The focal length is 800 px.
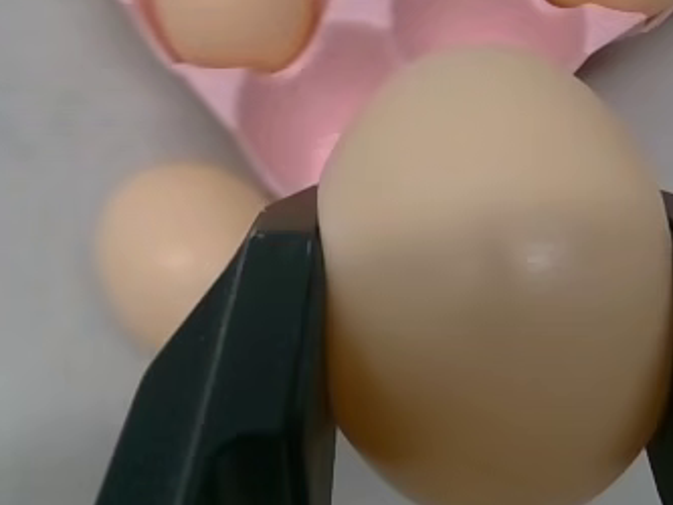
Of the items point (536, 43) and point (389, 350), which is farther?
point (536, 43)

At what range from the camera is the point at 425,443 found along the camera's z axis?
7.8 cm

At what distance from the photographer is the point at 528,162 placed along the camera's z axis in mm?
75

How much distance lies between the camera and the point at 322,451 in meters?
0.075

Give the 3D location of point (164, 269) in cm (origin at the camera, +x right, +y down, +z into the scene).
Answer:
(-3.3, 0.3, 16.0)

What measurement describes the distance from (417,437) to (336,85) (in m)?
0.126

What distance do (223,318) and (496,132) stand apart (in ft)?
0.103

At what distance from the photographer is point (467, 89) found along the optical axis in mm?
82

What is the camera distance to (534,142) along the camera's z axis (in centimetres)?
7.6

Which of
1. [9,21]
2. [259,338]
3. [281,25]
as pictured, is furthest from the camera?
[9,21]

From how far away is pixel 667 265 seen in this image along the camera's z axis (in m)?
0.076

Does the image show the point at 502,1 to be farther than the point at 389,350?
Yes

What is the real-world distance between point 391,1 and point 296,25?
23mm

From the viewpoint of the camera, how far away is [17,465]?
0.581 ft

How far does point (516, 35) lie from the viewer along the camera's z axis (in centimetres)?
20.6

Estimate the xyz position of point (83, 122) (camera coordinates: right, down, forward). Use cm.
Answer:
(-6.8, -3.6, 21.9)

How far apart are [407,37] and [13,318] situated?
0.374ft

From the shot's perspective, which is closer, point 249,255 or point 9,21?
point 249,255

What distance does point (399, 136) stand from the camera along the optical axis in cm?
8.0

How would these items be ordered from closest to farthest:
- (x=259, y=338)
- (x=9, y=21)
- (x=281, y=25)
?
(x=259, y=338) → (x=281, y=25) → (x=9, y=21)

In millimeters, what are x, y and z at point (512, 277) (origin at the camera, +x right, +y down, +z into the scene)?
(16, 2, 72)
